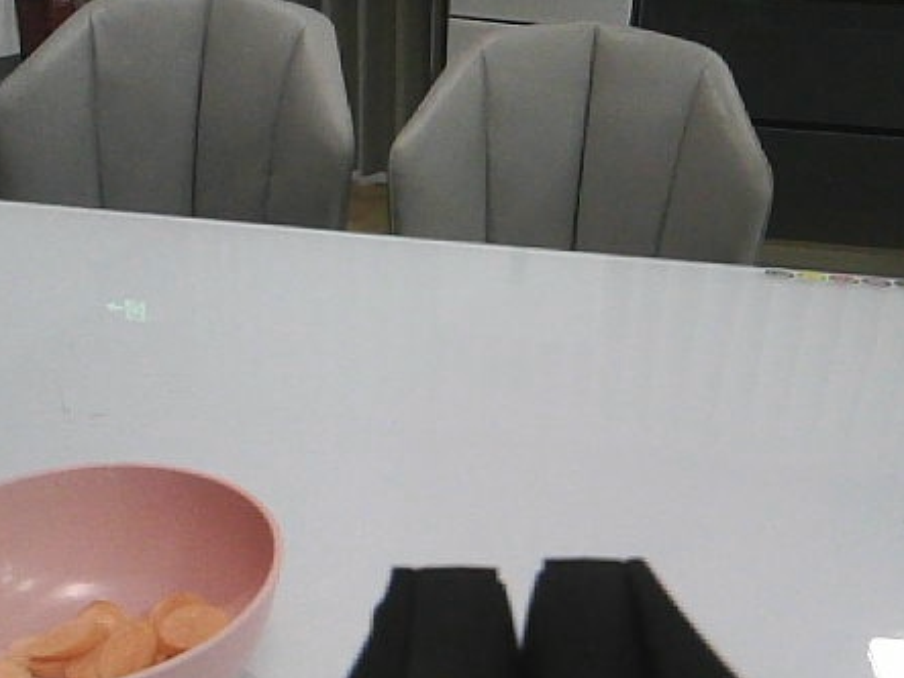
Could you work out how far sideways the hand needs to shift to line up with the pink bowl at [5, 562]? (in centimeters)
left: 18.8
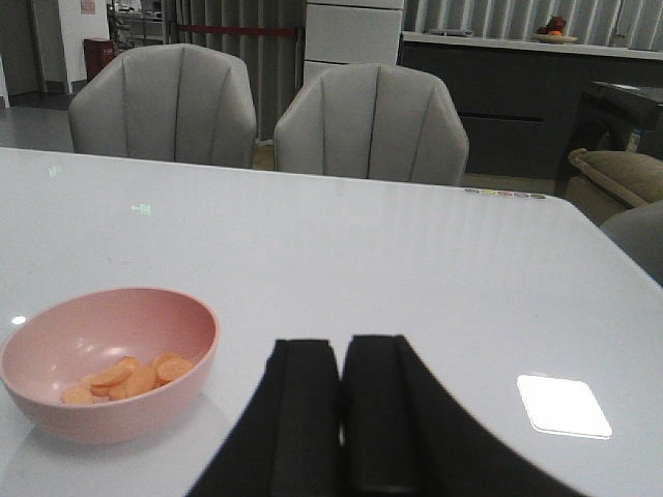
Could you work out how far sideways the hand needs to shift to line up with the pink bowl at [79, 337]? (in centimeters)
left: 18.6
